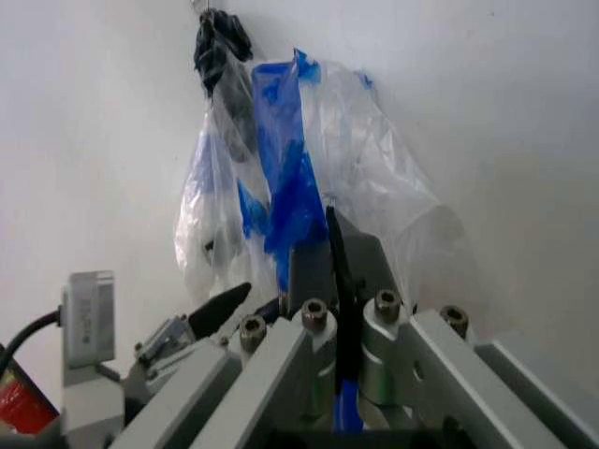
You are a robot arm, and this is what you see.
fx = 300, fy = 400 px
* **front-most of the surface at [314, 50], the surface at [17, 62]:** the surface at [314, 50]
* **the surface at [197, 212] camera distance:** 37.9 cm
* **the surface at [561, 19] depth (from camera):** 26.0 cm
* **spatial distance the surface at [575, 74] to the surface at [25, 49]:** 63.0 cm
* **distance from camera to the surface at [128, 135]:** 41.1 cm
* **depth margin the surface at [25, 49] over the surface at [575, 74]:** 13.2 cm
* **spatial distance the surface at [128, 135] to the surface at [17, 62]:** 17.1 cm
